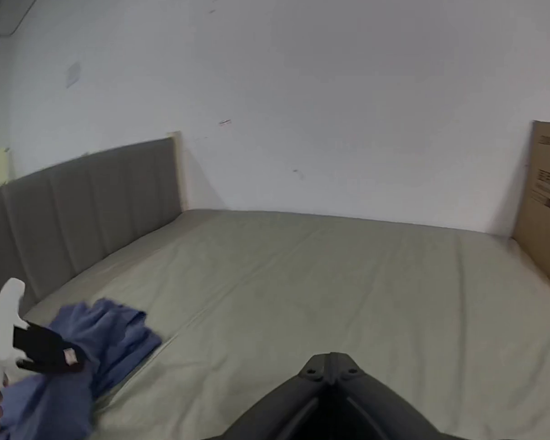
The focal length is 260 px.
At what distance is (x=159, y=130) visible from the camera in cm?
122.1

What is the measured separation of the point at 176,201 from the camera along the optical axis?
1191 mm

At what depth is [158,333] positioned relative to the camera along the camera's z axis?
44.2 centimetres

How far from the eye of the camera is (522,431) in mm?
144

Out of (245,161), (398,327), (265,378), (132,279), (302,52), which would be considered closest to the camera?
(265,378)

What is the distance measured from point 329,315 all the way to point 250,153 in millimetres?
801

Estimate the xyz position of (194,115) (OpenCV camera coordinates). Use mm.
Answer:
(-384, -484, 1121)

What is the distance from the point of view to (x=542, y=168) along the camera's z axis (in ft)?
1.79

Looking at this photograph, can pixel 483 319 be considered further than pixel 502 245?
No

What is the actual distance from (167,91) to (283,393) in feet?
4.54

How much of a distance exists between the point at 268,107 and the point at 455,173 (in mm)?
766

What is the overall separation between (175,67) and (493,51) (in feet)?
4.40

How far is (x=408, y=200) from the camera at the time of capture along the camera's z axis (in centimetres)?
89.1

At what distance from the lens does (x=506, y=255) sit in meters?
0.60

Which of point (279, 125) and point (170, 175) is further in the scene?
point (170, 175)

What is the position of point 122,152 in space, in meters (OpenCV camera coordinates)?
(-0.590, -0.265, 0.882)

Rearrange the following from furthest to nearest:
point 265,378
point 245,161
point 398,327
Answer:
point 245,161 > point 398,327 > point 265,378

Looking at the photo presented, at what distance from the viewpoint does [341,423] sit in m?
0.07

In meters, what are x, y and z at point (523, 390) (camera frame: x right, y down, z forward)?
(0.372, 0.258, 0.202)

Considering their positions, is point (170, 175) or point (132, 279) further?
point (170, 175)

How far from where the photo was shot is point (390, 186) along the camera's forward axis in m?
0.90

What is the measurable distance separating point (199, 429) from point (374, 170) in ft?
3.05

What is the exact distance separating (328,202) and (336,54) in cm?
58.2
